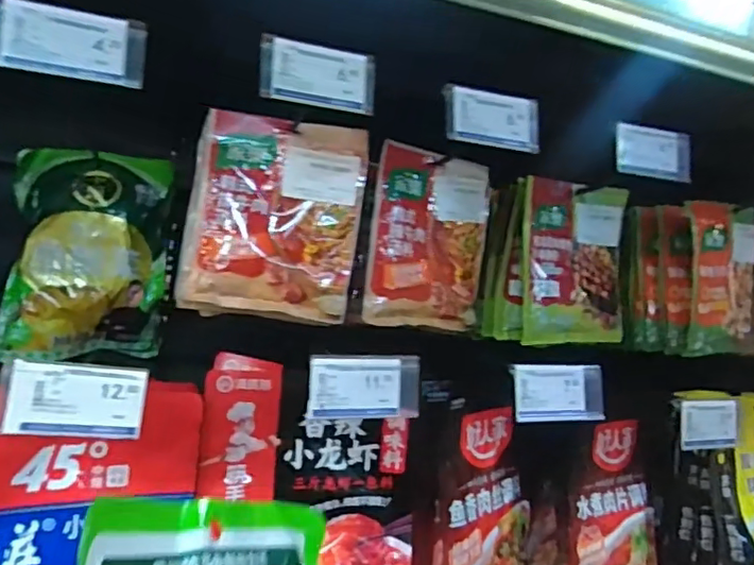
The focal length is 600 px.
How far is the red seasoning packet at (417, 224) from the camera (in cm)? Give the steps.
Edge pixels: (434, 152), (415, 326)
Real size ≈ 15.7 cm
Size in pixels = sqrt((434 - 415)^2 + (326 - 152)^2) = 175 px
Distance = focal length * real size / size in pixels = 600 * 15.7 / 175 = 53.8 cm
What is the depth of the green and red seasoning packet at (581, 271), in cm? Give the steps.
Edge pixels: (576, 184), (569, 343)
Real size ≈ 15.6 cm
Size in pixels = sqrt((576 - 569)^2 + (343 - 184)^2) = 159 px
Distance = focal length * real size / size in pixels = 600 * 15.6 / 159 = 58.9 cm
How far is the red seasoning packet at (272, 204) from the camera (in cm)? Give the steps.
Edge pixels: (287, 119), (258, 315)
Real size ≈ 15.8 cm
Size in pixels = sqrt((287 - 258)^2 + (315 - 119)^2) = 198 px
Distance = focal length * real size / size in pixels = 600 * 15.8 / 198 = 47.9 cm
